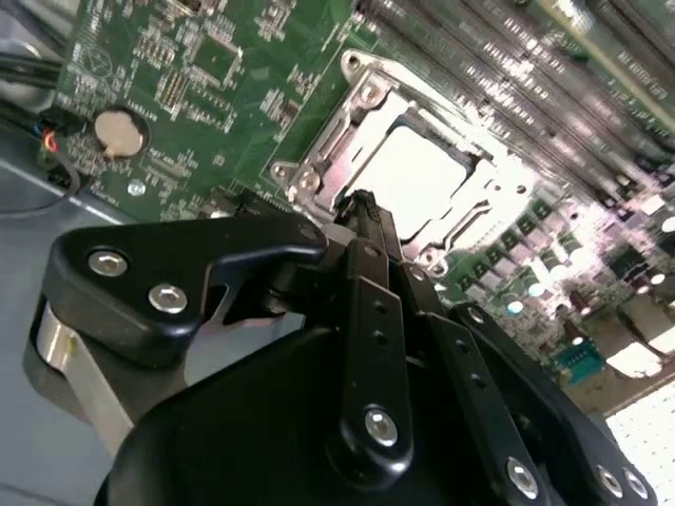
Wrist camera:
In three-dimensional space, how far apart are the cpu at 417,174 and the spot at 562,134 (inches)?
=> 2.5
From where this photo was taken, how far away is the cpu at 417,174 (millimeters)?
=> 181
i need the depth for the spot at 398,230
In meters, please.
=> 0.197
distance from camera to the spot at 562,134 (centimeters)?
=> 17.5
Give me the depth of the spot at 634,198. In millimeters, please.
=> 176
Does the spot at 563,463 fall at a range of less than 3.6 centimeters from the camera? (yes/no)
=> no
